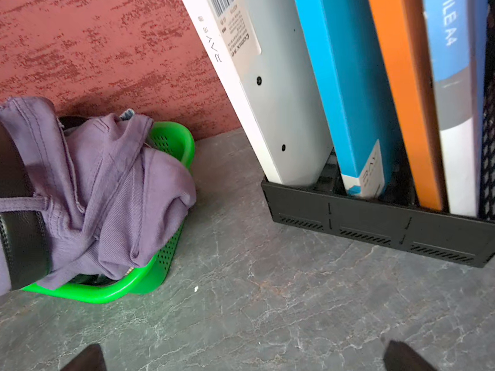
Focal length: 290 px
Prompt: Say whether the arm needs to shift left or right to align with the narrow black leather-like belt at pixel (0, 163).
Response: left

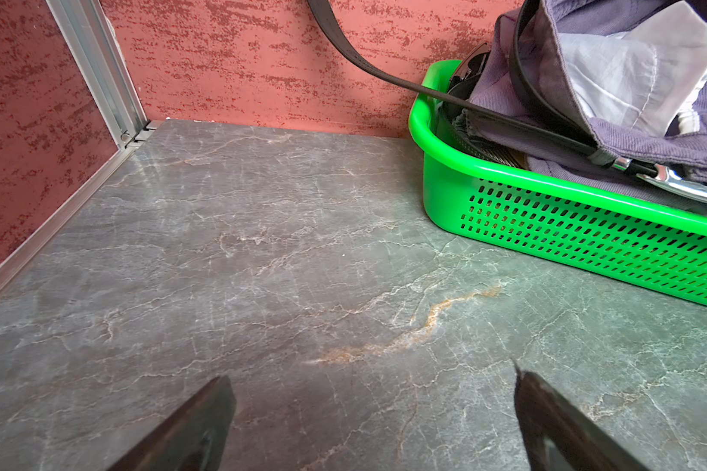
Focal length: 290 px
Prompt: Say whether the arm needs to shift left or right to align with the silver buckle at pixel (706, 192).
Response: right

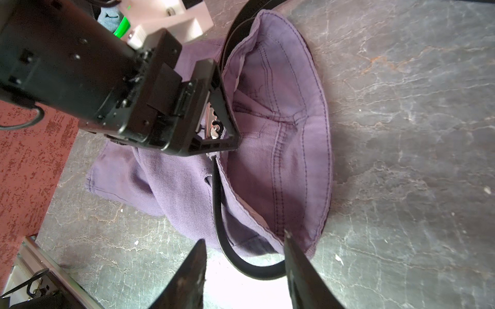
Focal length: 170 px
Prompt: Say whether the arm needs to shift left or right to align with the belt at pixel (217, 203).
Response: left

